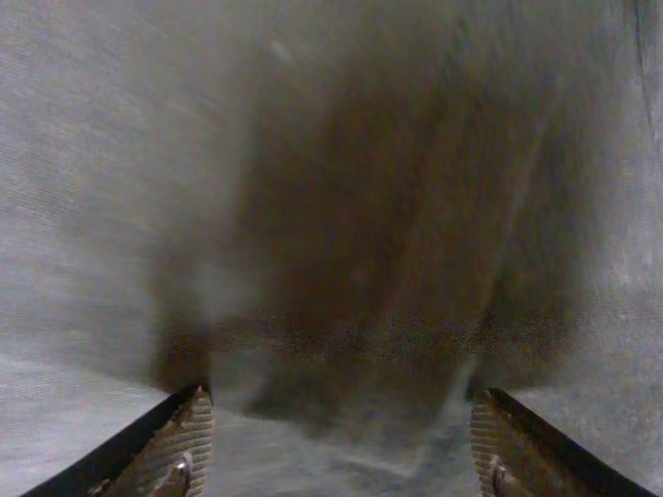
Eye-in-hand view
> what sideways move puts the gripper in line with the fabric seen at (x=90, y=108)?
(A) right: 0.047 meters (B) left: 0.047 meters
(B) left: 0.047 meters
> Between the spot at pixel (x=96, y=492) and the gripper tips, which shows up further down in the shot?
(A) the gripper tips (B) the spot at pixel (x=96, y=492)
(B) the spot at pixel (x=96, y=492)
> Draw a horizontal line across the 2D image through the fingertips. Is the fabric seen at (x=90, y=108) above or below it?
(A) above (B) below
(A) above
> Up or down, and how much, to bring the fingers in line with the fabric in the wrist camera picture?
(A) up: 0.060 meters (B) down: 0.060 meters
(A) up: 0.060 meters
